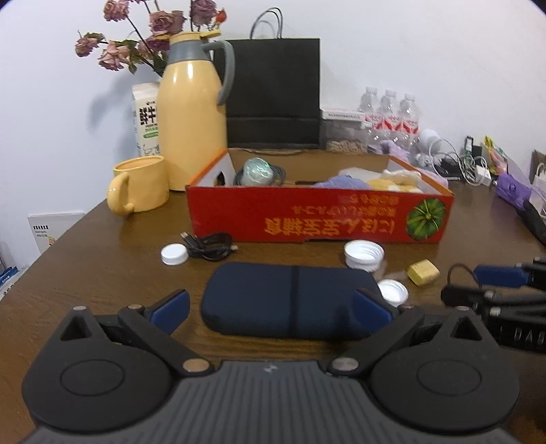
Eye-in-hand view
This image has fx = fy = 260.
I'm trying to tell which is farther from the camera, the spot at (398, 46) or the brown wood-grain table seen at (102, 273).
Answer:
The spot at (398, 46)
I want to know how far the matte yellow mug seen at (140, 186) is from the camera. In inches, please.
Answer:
14.4in
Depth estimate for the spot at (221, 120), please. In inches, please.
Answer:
17.4in
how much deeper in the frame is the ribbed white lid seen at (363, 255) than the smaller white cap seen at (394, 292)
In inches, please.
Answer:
1.6in
